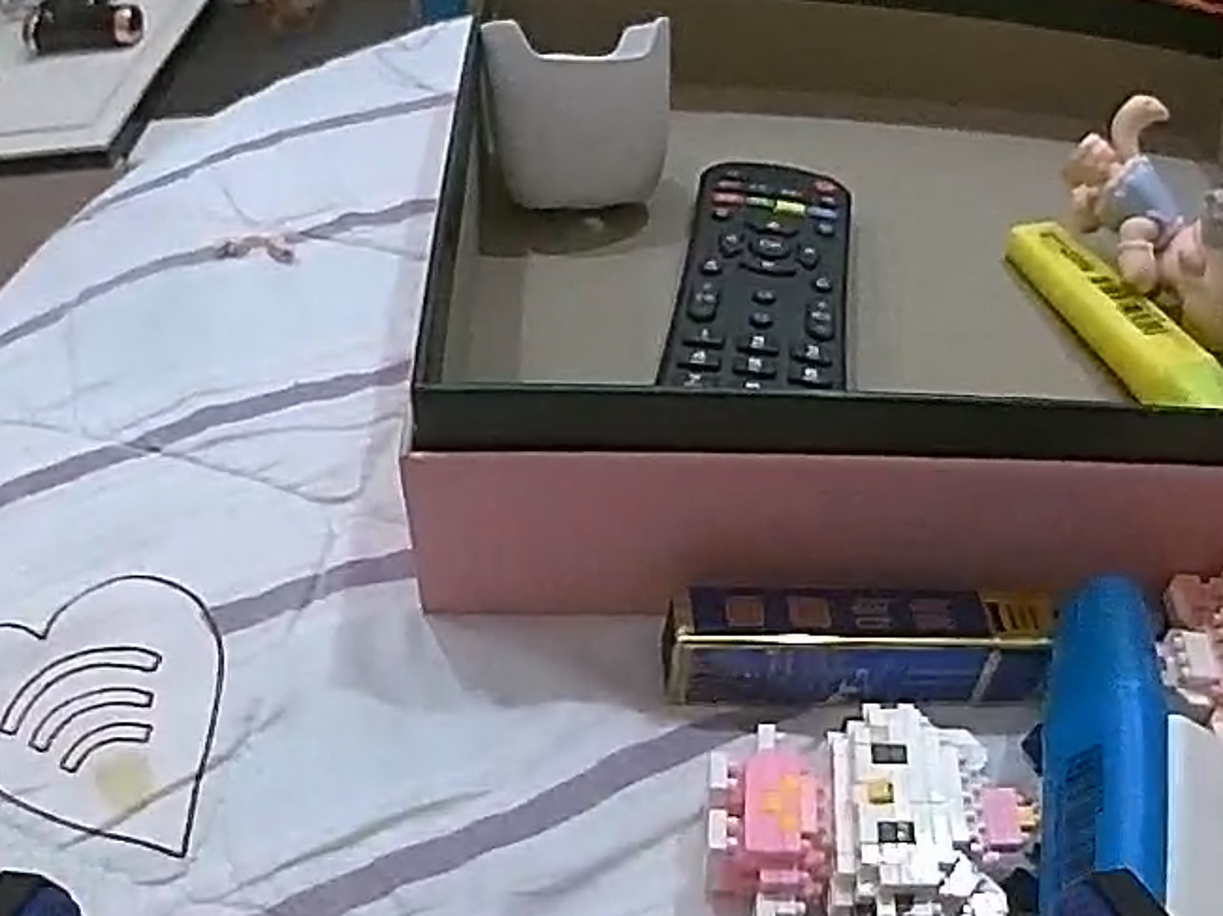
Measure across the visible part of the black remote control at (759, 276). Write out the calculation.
Real size ≈ 4.3 cm
Edges: (682, 274), (847, 280)
Apparent size = √((847 − 682)² + (280 − 274)²) = 165 px
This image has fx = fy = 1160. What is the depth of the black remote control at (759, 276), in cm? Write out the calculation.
Depth = focal length × real size / apparent size = 1160 × 4.3 / 165 = 30.2 cm
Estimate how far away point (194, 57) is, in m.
1.08
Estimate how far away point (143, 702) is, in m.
0.22
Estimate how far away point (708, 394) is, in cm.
20.1
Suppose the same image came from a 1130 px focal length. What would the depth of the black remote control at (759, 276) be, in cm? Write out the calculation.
Depth = focal length × real size / apparent size = 1130 × 4.3 / 165 = 29.4 cm
